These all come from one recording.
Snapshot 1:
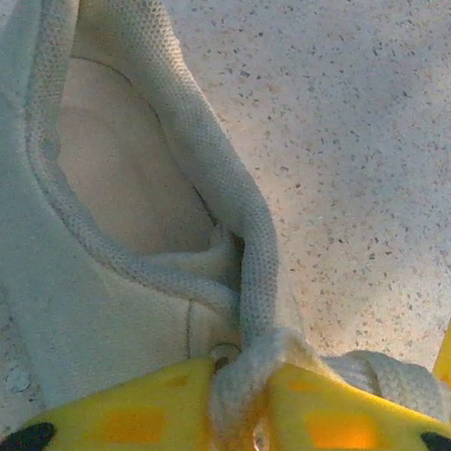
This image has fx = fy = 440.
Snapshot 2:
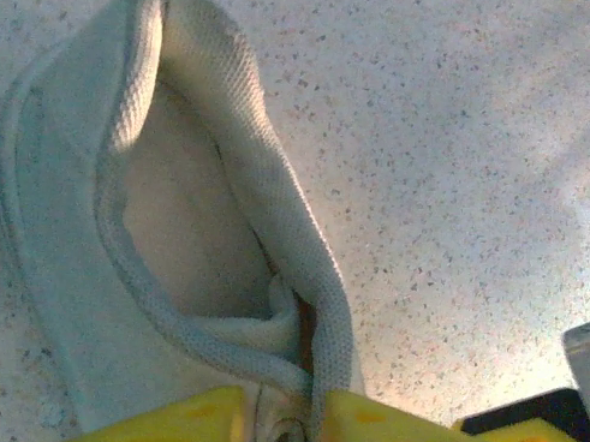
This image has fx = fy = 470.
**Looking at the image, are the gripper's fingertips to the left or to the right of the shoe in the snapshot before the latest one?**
right

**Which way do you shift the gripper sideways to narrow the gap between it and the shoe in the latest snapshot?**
left

